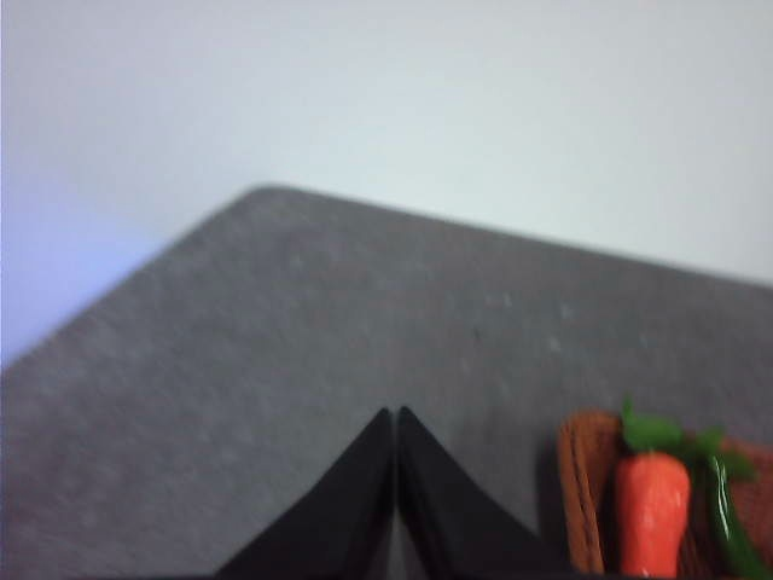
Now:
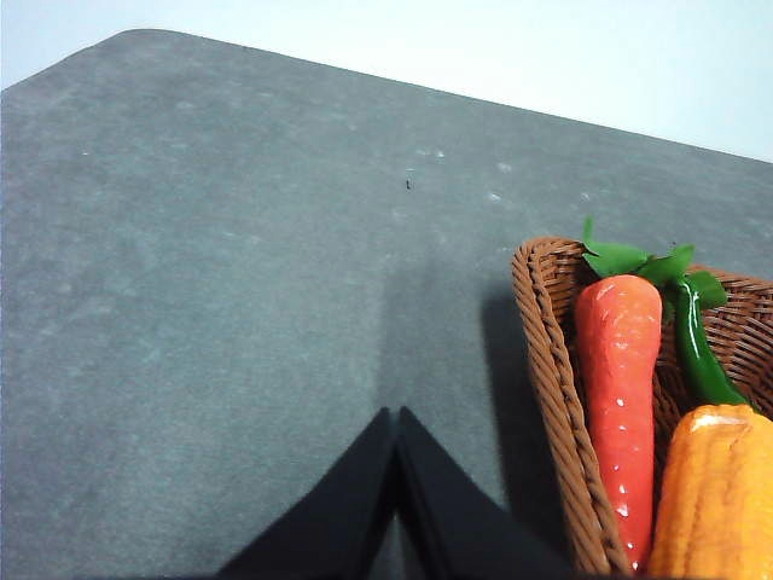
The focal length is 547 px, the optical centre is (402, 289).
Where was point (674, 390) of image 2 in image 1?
[707, 557]
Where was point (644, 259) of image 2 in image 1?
[677, 436]
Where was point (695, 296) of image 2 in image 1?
[723, 475]
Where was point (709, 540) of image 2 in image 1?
out of view
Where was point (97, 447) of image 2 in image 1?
out of view
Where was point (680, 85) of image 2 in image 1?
[742, 230]
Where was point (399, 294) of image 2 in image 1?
[463, 446]
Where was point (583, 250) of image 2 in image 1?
[622, 425]
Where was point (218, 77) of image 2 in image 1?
[322, 232]
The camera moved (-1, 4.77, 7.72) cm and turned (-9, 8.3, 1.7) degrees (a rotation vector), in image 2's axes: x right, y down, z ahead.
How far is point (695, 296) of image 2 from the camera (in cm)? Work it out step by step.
Match in image 1: (723, 475)
Lens distortion: small
Corrected for the turn = (723, 475) rotated by (9, -8.3, -1.7) degrees = (618, 367)
Disparity in x = 618 - 695 = -77 px
Pixels from centre = 618 - 402 = 216 px
Depth = (focal length * move right - pixels from centre * move ahead) / disparity = (547 * (-1) - 216 * 7.72) / (-77) = (-547 - 1667.52) / (-77) = -2214.52 / (-77) = 28.8 cm
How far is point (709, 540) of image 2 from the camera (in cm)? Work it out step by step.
Match in image 1: out of view, so can't triangulate
Depth by eye ≈ 18.5 cm
